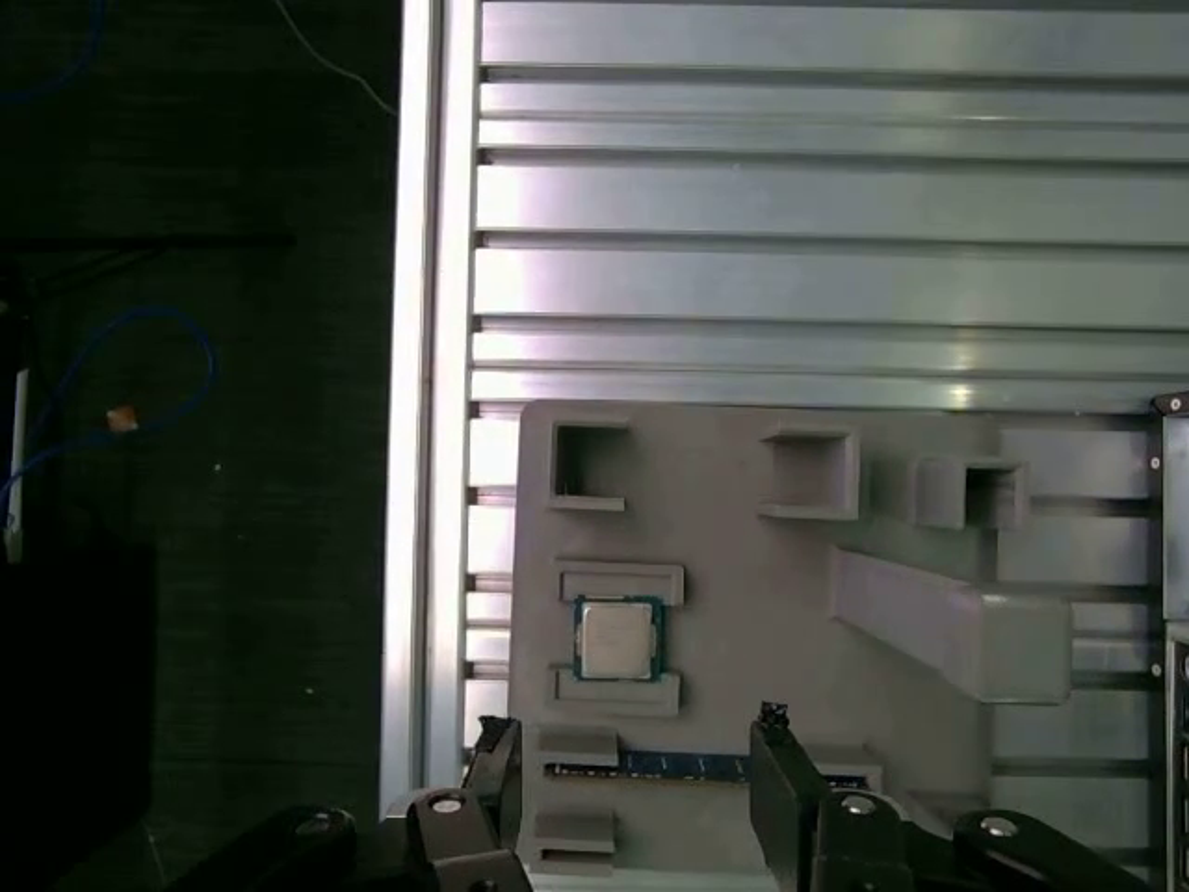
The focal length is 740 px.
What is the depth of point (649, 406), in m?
0.335
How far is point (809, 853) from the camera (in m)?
0.114
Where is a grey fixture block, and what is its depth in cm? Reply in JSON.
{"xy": [1000, 649], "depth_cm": 19.0}
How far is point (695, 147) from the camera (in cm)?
34.4
